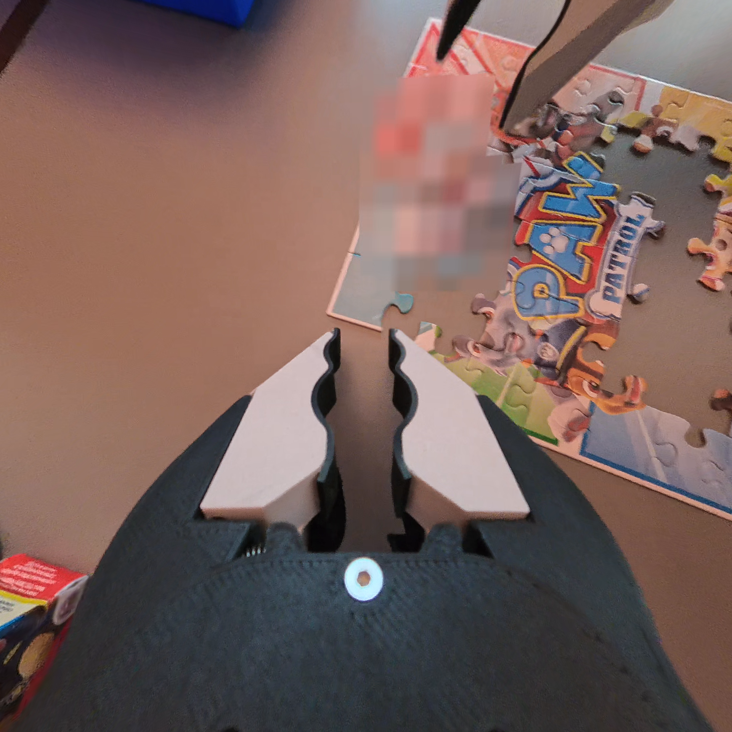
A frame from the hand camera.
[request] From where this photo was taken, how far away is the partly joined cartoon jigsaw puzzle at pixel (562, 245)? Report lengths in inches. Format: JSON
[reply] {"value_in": 6.8}
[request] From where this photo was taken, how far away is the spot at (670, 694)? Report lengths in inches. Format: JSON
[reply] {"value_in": 1.6}
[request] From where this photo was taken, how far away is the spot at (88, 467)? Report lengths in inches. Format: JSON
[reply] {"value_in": 6.4}
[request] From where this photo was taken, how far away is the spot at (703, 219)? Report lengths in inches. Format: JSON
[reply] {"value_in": 6.8}
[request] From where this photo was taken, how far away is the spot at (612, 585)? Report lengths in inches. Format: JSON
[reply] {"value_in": 2.0}
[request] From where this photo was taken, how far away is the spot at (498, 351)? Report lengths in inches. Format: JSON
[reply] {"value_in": 6.5}
